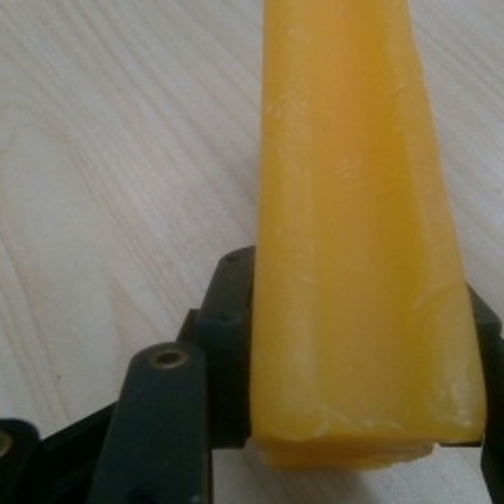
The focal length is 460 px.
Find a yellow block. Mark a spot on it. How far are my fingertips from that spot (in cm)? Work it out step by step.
Where the fingertips would meet: at (322, 287), depth ≈ 11.2 cm
Yellow block: at (366, 372), depth ≈ 6.5 cm
Ahead = object depth - fingertip depth = 6.5 - 11.2 = -4.7 cm
Right of the fingertips ≈ 0.2 cm
Down from the fingertips ≈ 0.9 cm
Straight-line distance = √(ahead² + right² + down²) = √((-4.7)² + 0.2² + 0.9²) = 4.8 cm
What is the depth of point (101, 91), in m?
0.17
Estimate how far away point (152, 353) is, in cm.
7.1
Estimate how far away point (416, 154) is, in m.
0.08
